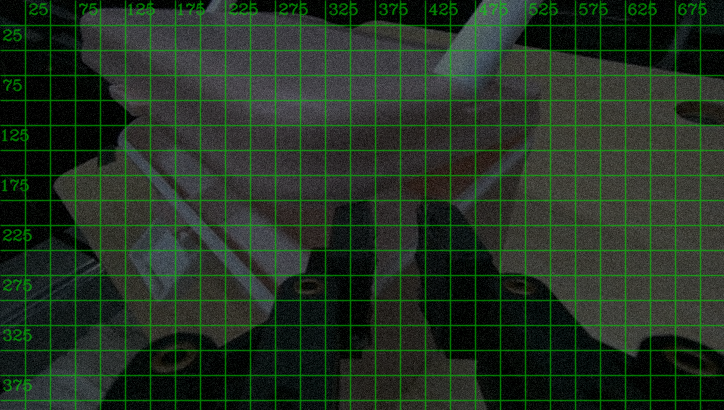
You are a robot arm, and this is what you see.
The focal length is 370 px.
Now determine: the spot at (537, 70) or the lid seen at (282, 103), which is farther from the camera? spot at (537, 70)
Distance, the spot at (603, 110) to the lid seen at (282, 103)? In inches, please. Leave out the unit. 17.2
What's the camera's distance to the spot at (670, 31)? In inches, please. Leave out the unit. 62.5
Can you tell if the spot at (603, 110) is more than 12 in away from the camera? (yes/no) yes
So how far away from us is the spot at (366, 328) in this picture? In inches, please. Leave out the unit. 3.1
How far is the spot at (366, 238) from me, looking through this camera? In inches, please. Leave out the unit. 3.2
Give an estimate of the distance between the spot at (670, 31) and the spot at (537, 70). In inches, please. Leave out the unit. 65.0
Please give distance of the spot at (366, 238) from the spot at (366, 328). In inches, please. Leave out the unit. 0.8
